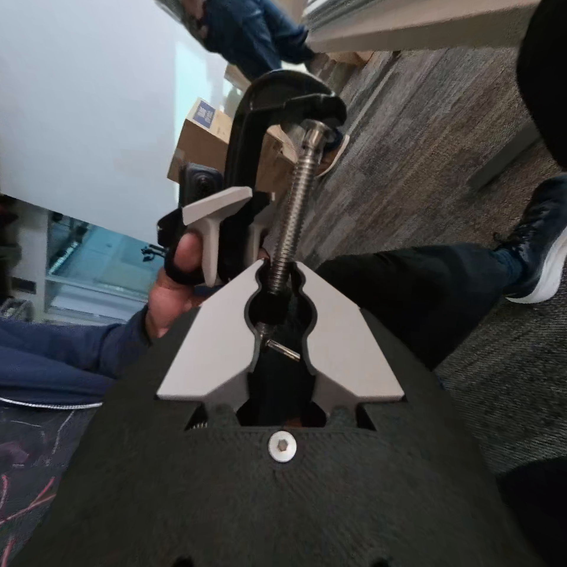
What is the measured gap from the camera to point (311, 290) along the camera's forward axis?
106mm

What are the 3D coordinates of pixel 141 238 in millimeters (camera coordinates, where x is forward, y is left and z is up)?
(3802, 2277, 720)

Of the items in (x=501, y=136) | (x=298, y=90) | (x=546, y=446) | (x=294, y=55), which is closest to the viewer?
(x=298, y=90)

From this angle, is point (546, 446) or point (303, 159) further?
point (546, 446)

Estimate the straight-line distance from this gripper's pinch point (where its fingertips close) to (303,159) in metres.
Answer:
0.060

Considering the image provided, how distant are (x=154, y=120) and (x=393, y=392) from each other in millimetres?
3762

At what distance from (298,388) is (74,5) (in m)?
3.821

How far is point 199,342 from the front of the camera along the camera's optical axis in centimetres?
7.9

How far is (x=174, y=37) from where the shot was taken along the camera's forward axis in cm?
243.3

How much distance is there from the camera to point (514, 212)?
0.703m

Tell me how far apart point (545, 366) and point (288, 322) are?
0.655 meters

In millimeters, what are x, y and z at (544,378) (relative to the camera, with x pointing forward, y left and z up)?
(559, -613, -224)

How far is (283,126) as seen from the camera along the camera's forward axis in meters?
2.772

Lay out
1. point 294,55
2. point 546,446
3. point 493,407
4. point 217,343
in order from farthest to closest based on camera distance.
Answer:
point 294,55
point 493,407
point 546,446
point 217,343

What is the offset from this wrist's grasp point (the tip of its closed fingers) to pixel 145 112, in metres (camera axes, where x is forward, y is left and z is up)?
(2.633, 1.612, 1.986)

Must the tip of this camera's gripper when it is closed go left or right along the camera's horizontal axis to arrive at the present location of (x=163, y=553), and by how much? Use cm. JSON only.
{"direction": "left", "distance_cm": 1.8}

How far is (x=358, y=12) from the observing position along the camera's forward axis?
1.069 feet

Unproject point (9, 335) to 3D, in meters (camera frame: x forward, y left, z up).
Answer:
(0.316, 0.363, -0.069)

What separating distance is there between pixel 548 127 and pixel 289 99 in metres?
0.158

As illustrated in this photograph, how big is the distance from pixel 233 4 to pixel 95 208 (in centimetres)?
316.1

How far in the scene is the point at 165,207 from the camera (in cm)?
352.9

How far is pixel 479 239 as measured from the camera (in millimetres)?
760

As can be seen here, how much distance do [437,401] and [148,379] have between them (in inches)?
3.14

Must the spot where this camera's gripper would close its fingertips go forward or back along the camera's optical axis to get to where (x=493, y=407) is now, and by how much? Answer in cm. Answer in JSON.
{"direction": "forward", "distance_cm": 46.6}

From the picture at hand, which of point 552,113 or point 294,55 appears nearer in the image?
point 552,113

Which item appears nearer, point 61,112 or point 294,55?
point 294,55

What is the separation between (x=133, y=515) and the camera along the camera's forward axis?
0.041 m
